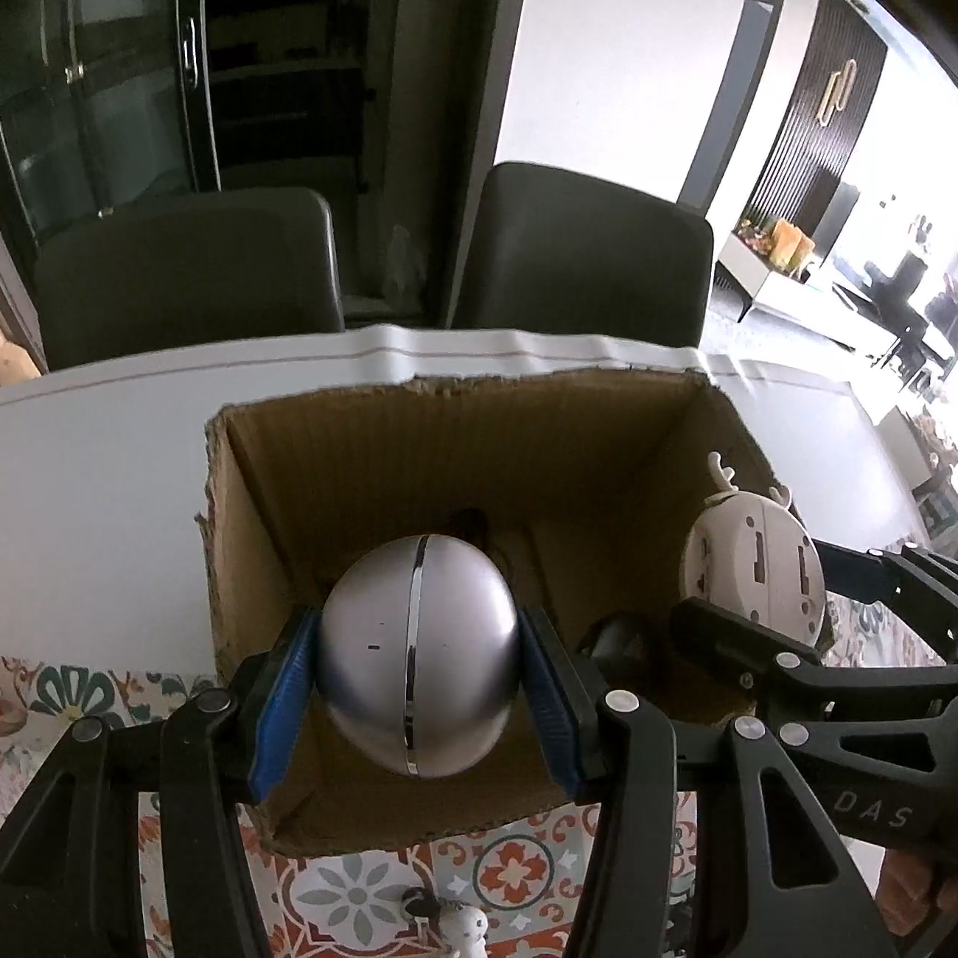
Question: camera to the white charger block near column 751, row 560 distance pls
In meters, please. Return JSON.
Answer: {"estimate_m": 0.116}

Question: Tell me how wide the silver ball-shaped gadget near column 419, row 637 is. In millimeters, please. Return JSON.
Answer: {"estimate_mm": 47}

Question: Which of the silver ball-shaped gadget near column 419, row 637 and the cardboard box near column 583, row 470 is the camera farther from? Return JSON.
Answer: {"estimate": "cardboard box"}

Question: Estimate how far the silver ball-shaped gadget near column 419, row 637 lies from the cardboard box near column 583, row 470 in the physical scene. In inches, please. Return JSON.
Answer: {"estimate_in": 7.1}

